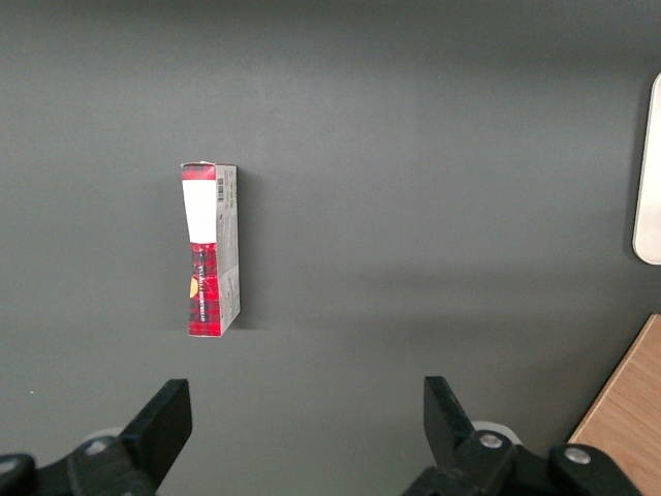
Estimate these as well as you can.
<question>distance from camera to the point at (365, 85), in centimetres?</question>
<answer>Estimated at 50.5 cm.</answer>
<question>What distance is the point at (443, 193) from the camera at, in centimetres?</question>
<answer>53.2 cm from the camera.</answer>
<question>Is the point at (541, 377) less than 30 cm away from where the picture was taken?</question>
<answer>No.</answer>
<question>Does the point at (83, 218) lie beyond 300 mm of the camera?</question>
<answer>Yes.</answer>
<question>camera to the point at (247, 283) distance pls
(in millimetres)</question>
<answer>Maybe 557 mm.</answer>
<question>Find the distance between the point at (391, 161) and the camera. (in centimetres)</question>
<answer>It's 52.4 cm away.</answer>
